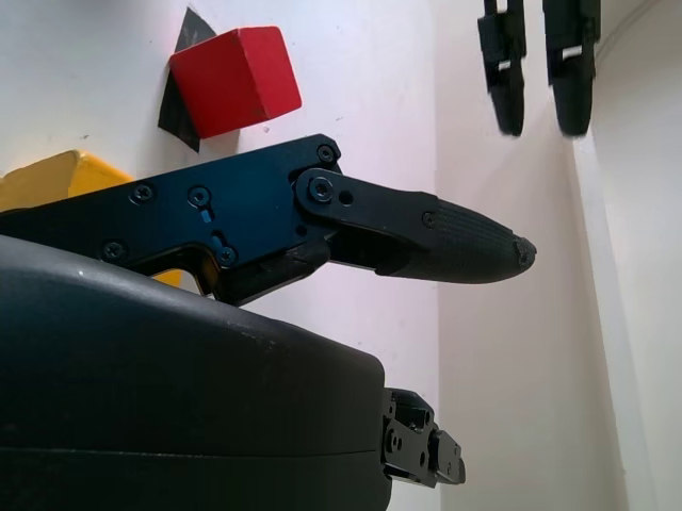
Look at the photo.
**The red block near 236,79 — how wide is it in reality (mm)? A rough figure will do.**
61

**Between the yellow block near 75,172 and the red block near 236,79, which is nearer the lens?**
yellow block

